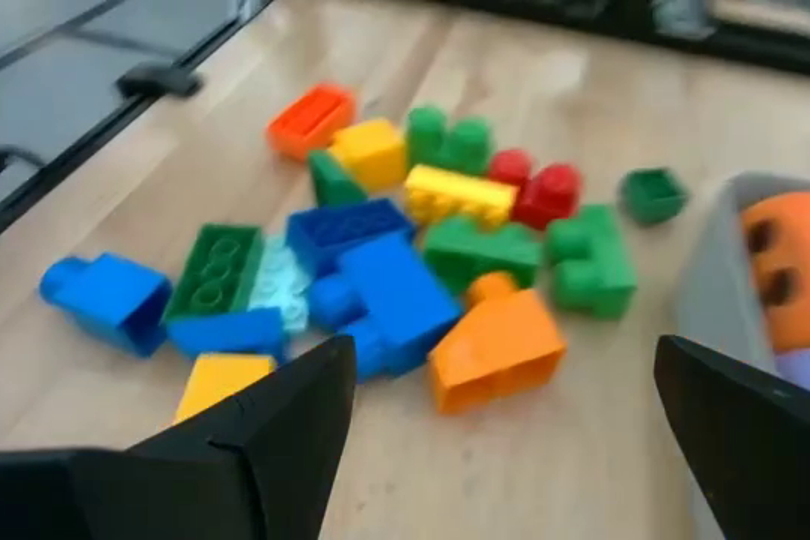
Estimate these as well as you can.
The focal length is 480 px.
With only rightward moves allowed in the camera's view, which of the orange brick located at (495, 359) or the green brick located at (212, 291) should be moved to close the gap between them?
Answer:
the green brick
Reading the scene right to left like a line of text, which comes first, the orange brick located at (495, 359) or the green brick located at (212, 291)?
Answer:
the orange brick
